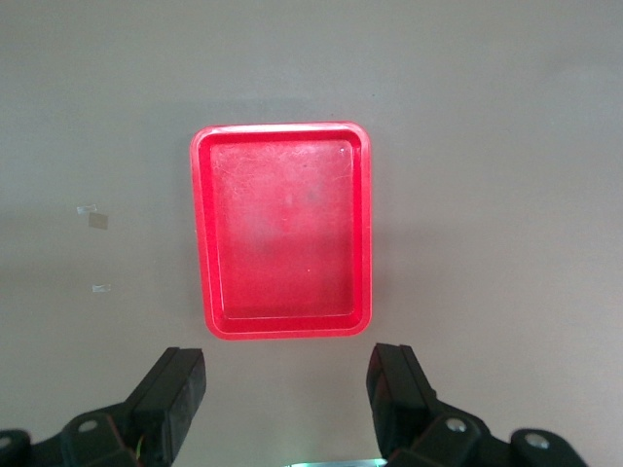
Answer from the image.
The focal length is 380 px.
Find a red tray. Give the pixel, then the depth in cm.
201,233, 57.6cm
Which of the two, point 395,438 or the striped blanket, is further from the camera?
The camera can't see the striped blanket from here.
